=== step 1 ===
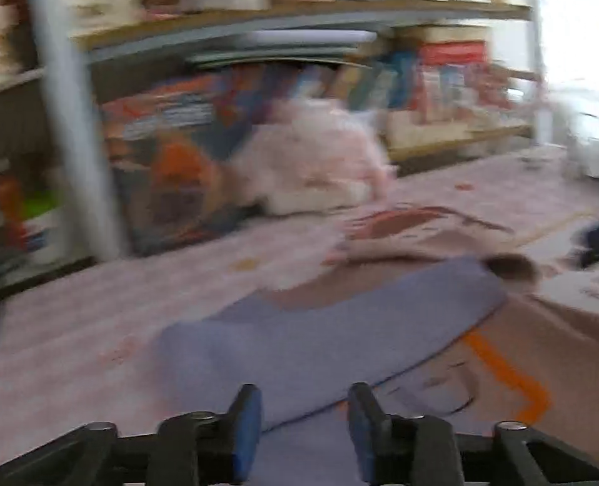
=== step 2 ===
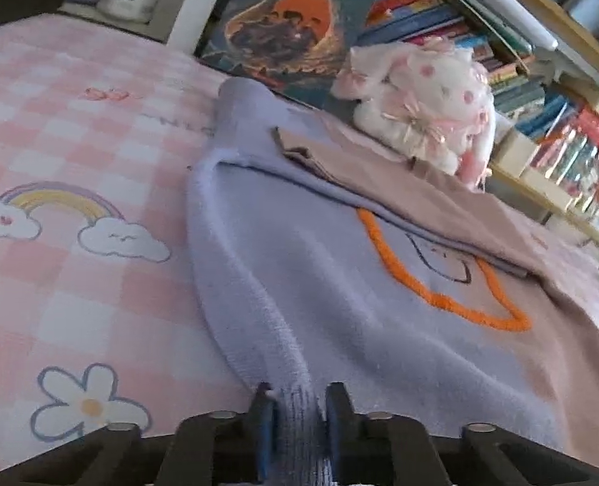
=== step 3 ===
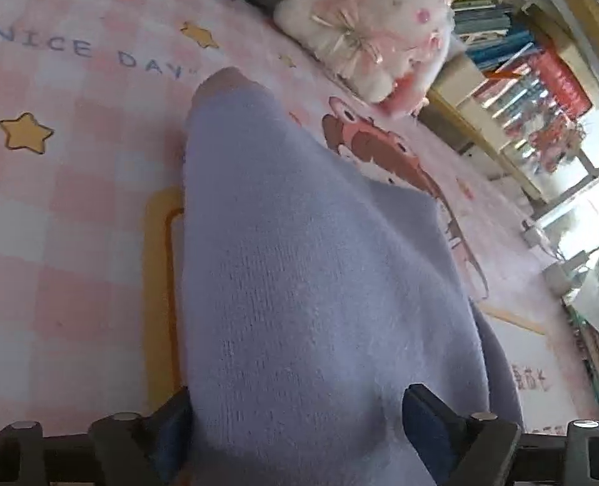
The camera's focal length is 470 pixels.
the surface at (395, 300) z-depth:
18.5 cm
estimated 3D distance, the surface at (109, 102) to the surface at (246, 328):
16.0 cm
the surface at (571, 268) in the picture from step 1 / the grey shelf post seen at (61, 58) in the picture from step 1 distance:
70.4 cm
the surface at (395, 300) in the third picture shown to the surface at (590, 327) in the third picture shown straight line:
60.3 cm
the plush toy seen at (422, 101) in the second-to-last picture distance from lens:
57.5 cm
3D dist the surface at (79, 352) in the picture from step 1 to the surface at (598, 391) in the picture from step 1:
49.7 cm
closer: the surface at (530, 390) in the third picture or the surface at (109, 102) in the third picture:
The surface at (109, 102) in the third picture
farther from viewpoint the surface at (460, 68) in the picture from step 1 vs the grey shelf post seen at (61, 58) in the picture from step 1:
The surface at (460, 68) in the picture from step 1
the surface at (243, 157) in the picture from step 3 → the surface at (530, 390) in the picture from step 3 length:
35.6 cm
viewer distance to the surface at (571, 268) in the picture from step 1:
48.0 cm
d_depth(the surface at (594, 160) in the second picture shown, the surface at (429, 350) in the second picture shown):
55.8 cm
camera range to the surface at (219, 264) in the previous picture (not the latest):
20.1 cm
